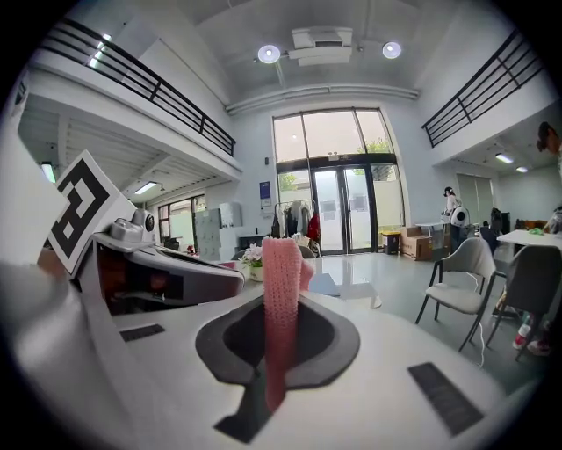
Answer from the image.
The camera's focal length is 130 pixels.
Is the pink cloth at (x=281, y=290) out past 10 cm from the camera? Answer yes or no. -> No
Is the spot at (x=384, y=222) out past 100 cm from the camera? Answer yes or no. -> Yes
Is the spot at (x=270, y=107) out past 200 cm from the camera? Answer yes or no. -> Yes
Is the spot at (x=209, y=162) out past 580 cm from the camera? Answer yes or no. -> No
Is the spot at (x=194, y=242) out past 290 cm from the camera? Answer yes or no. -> Yes
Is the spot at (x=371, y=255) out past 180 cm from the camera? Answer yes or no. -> Yes
